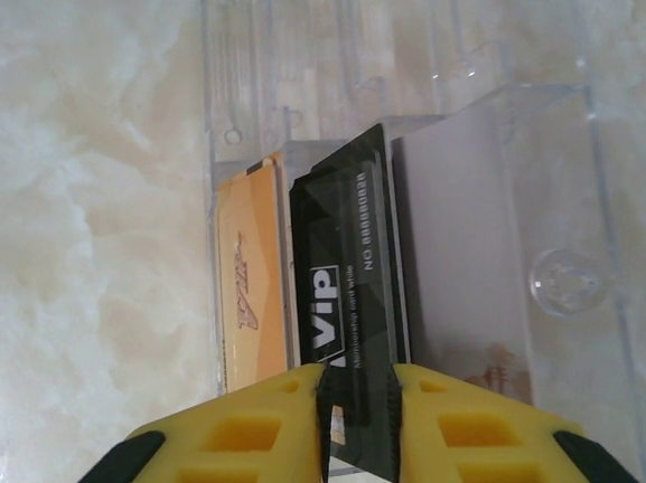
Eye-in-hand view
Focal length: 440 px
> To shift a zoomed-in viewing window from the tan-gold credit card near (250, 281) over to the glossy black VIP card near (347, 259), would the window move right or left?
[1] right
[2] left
1
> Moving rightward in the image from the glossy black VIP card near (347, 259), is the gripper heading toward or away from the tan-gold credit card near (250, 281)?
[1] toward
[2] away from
2
